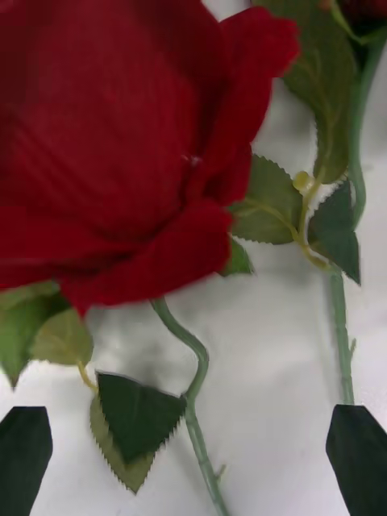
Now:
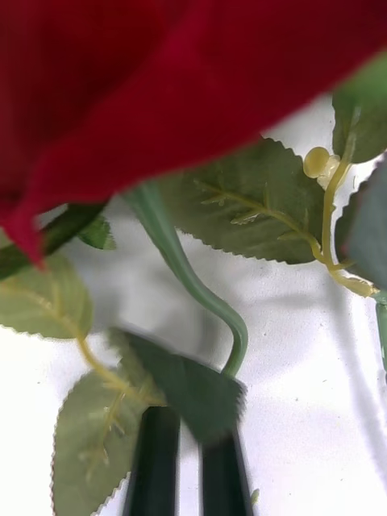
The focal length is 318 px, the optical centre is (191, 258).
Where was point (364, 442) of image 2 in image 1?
[317, 371]
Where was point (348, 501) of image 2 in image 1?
[302, 420]
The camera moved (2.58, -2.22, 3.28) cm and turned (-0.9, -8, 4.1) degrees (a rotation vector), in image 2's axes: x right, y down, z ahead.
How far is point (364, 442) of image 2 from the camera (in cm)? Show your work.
Match in image 1: (317, 371)
Lens distortion: small
Without the rotation = (317, 371) rotated by (0.9, 8, -4.1) degrees = (379, 362)
Parallax in y = 362 - 442 = -80 px
Pixels from centre = 362 - 258 = 104 px
Depth = (focal length * move down - pixels from centre * move ahead) / parallax = (318 * (-2.22) - 104 * 3.28) / (-80) = (-705.96 - 341.12) / (-80) = -1047.08 / (-80) = 13.1 cm
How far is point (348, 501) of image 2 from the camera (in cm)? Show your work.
Match in image 1: (302, 420)
Lens distortion: too large to triangulate
Depth by eye: about 13.8 cm
